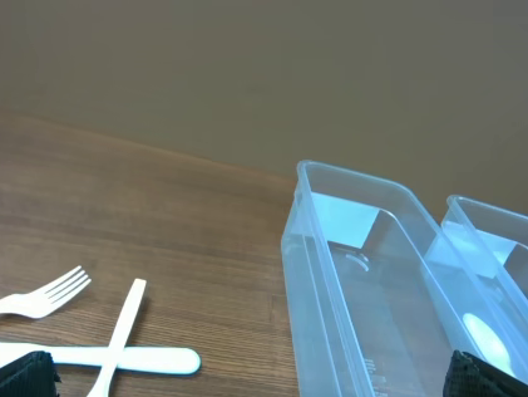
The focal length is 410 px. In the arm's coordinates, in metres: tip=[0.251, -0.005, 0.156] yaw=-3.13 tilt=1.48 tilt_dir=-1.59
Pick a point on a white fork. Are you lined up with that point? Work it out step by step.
White fork: pixel (35, 303)
Going straight down, the gripper lands: below the picture
Offset right in the picture ≈ -0.122 m
Offset up in the picture ≈ 0.164 m
Picture right, in the arm's axes = (cos(yaw), sin(yaw)) = (cos(-3.13), sin(-3.13)) = (-1.000, -0.012)
Picture up, in the arm's axes = (-sin(yaw), cos(yaw)) = (0.012, -1.000)
Move = offset right * picture right + offset up * picture up = -0.122 * (-1.000, -0.012) + 0.164 * (0.012, -1.000) = (0.124, -0.163) m
New position = tip + move = (0.251, -0.005) + (0.124, -0.163) = (0.375, -0.168) m
Distance to move = sqrt(0.124^2 + (-0.163)^2) = 0.205 m
Lined up (within 0.02 m)? 0.205 >= 0.02, so no
